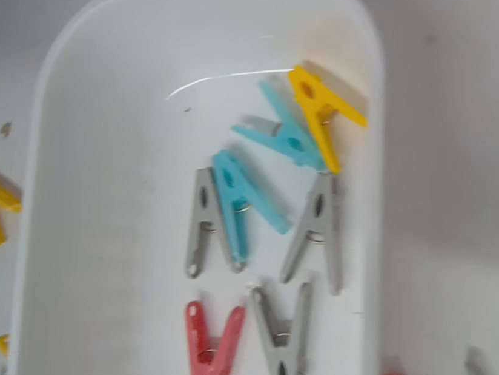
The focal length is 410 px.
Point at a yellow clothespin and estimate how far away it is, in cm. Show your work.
Pixel: (315, 95)
Edges: (308, 124), (348, 104)
Size in pixels = √((348 - 308)² + (124 - 104)²) = 45 px
Actual size ≈ 2.1 cm
Distance = focal length · actual size / size in pixels = 410 · 2.1 / 45 = 19.1 cm
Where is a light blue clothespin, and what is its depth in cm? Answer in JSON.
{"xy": [238, 191], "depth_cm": 21.1}
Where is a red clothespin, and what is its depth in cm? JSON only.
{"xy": [209, 360], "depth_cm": 20.8}
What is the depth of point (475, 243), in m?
0.187
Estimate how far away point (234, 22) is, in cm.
19.5
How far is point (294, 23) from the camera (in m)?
0.184
